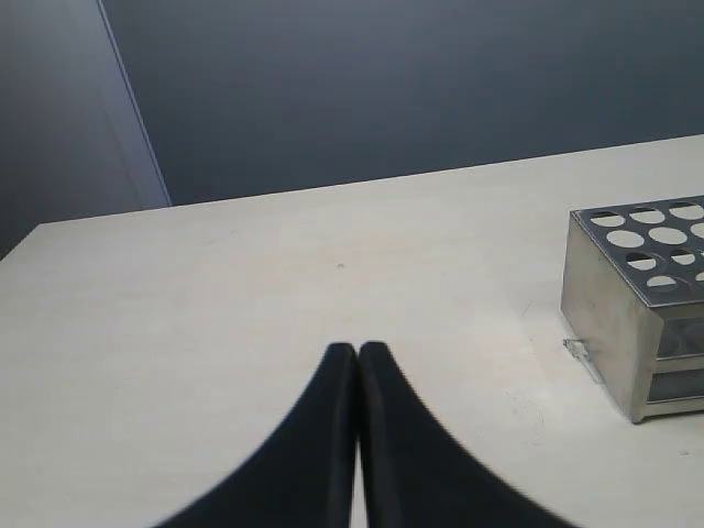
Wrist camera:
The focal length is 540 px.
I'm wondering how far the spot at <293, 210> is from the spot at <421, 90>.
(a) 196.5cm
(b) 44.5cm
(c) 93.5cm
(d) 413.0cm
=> (b)
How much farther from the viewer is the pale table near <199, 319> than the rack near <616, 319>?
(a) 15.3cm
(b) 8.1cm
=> (a)
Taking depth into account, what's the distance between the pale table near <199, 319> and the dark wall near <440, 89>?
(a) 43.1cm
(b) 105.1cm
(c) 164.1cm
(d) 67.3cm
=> (d)
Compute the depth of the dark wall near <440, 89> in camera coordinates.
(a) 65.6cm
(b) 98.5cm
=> (b)
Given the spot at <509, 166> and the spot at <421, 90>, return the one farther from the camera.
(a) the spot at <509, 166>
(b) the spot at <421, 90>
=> (b)
